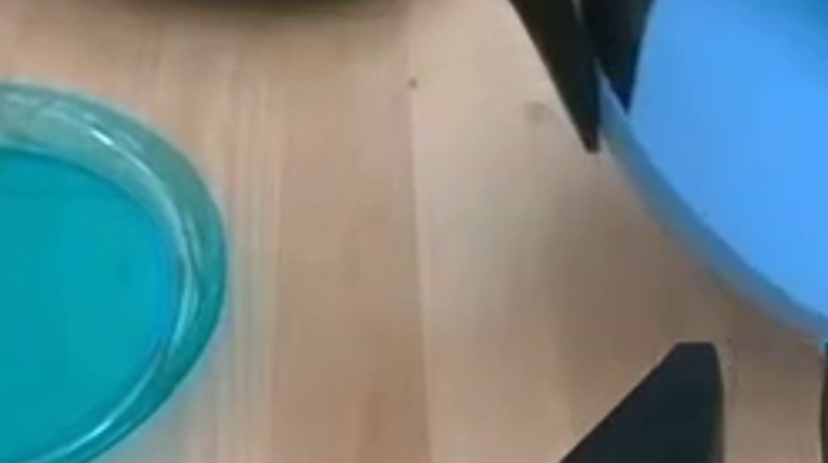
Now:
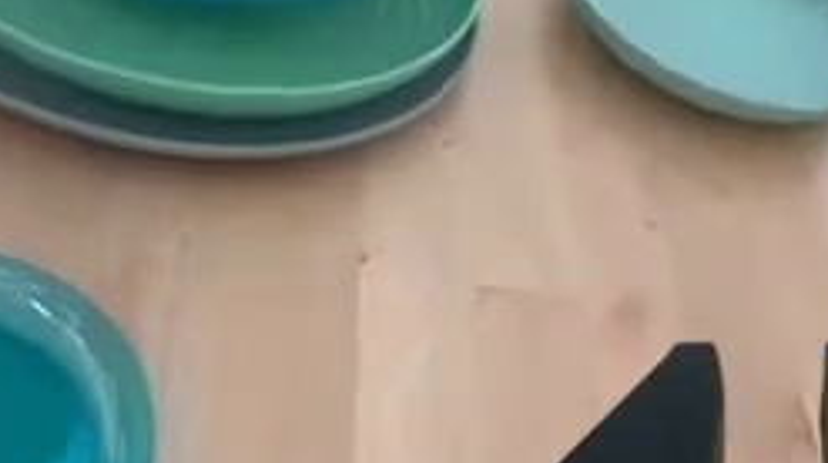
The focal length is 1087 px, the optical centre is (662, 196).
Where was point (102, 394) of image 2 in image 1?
[174, 219]
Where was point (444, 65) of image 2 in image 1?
out of view
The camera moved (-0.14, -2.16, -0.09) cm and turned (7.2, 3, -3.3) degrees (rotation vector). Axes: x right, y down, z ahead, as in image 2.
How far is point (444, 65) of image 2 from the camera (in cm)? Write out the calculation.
In image 1: out of view, so can't triangulate
Estimated depth ≈ 49.1 cm
